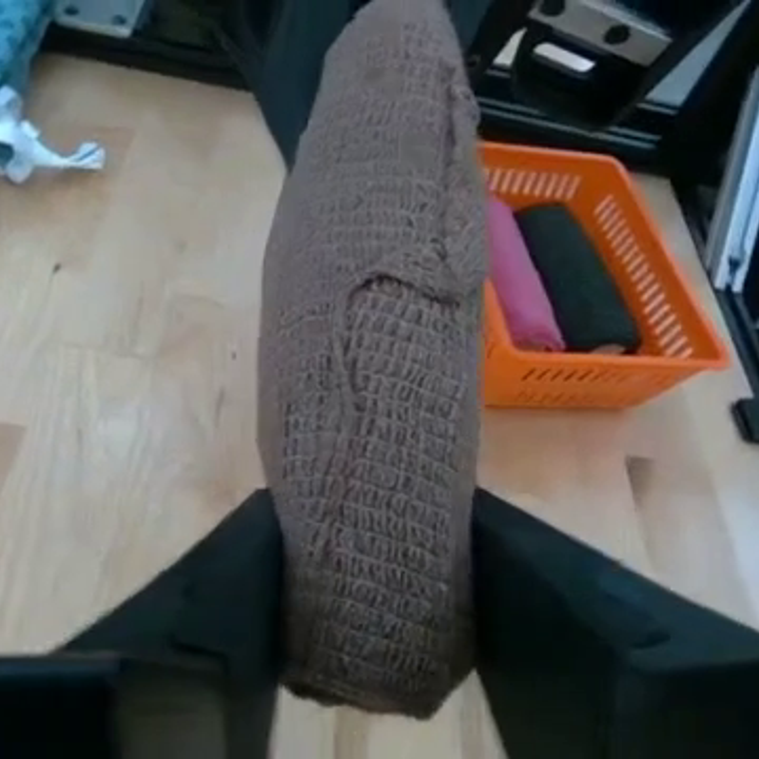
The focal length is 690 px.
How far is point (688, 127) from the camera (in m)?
0.481
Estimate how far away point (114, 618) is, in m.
0.065
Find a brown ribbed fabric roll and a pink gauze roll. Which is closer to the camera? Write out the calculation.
Brown ribbed fabric roll: at (376, 245), depth ≈ 8.9 cm
Pink gauze roll: at (521, 296), depth ≈ 33.2 cm
Compare the depths: 8.9 < 33.2
Closer: brown ribbed fabric roll
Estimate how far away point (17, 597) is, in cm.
25.4
